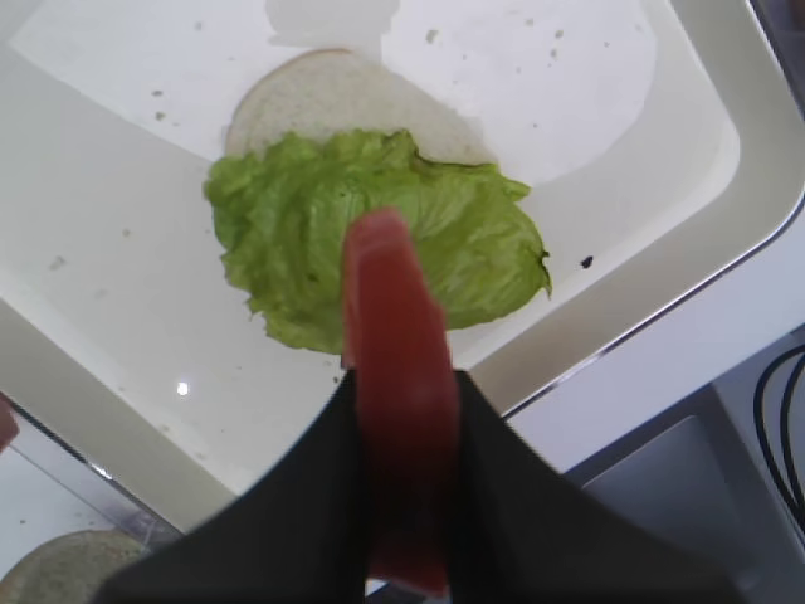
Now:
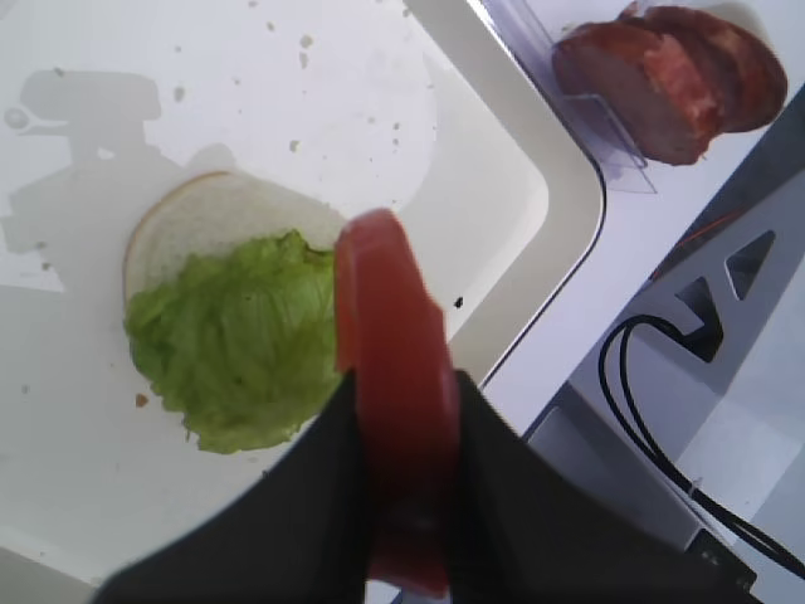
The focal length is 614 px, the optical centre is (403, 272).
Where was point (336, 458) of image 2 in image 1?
on the gripper
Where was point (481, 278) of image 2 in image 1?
[621, 240]
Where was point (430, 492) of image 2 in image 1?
on the gripper
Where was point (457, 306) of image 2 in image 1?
[584, 266]
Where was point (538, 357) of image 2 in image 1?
[671, 351]
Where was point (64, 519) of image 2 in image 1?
[142, 364]
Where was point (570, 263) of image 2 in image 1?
[740, 247]
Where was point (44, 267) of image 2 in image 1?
[158, 116]
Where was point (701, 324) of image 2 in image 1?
out of view
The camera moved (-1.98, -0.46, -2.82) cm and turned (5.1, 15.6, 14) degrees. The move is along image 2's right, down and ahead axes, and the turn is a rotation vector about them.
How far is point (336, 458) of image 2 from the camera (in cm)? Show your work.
Match in image 1: it moves with the camera, so can't triangulate
Estimated depth ≈ 8.4 cm
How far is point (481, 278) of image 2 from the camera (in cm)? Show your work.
Match in image 1: (621, 240)
Lens distortion: small
Without the rotation = (621, 240) rotated by (-5.1, -15.6, -14) degrees = (440, 266)
Disparity in x = 440 − 481 = -41 px
Pixels from centre = 440 − 403 = 37 px
Depth = (focal length × move right − pixels from centre × move ahead) / disparity = (614 × (-1.98) − 37 × (-2.82)) / (-41) = (-1215.72 − (-104.34)) / (-41) = -1111.38 / (-41) = 27.1 cm
